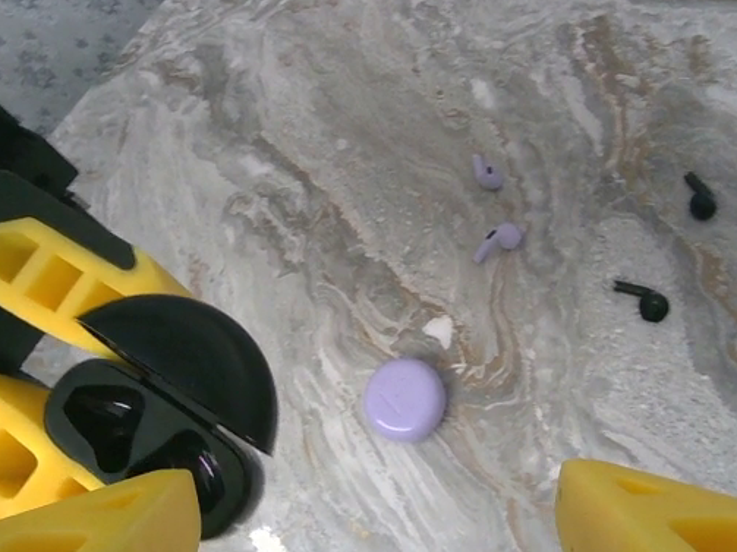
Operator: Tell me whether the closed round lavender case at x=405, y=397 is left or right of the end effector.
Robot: right
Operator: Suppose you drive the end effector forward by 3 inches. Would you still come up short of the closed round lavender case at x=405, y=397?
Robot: yes
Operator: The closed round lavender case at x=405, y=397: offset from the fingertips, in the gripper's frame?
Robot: 0.8 inches right, 5.2 inches down and 7.8 inches forward
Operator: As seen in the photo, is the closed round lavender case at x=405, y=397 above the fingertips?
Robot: yes
